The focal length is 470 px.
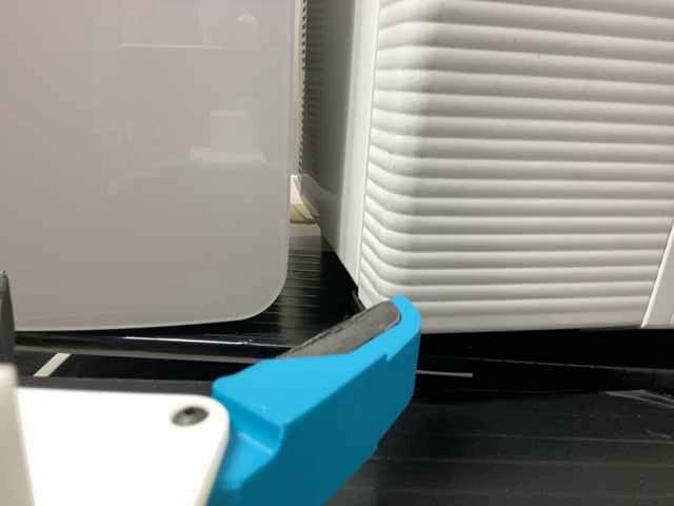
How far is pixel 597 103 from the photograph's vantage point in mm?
148

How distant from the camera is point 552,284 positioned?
17.0 centimetres

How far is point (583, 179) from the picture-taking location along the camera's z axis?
0.16 meters

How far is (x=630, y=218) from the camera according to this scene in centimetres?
16.3

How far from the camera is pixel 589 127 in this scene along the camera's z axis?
15.1 centimetres
